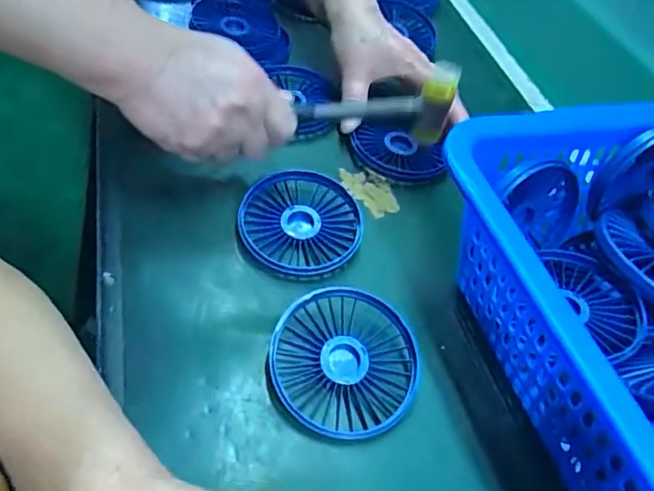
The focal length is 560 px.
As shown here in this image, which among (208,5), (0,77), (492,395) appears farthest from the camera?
(208,5)

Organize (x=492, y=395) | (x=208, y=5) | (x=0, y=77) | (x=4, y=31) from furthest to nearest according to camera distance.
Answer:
(x=208, y=5) → (x=0, y=77) → (x=492, y=395) → (x=4, y=31)

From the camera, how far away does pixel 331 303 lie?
14.32 inches

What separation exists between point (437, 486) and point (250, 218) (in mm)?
213

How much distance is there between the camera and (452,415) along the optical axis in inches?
13.77

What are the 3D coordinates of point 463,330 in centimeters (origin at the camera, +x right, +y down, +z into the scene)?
(9.3, 5.8, 39.4)

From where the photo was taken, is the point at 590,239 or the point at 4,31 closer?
the point at 4,31

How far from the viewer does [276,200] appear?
1.377 feet

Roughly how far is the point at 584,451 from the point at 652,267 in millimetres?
145

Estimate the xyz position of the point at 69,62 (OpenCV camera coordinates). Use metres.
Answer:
(-0.158, -0.112, 0.334)

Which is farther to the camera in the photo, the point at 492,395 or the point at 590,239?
the point at 590,239

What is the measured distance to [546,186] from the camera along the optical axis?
0.39 m

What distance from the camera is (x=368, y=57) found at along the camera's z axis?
0.49m

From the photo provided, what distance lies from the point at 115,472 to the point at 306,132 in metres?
0.33

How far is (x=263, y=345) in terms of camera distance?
0.35 metres

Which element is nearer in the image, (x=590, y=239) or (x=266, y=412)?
(x=266, y=412)

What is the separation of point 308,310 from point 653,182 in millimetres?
267

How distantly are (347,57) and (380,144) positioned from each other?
0.09m

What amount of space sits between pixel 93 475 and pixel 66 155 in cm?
37.0

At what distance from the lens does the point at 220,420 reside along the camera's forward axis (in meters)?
0.32

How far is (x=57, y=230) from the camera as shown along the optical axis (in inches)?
22.66

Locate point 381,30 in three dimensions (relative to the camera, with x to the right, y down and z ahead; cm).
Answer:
(4.6, -18.4, 47.8)

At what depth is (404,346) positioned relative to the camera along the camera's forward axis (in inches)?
14.04
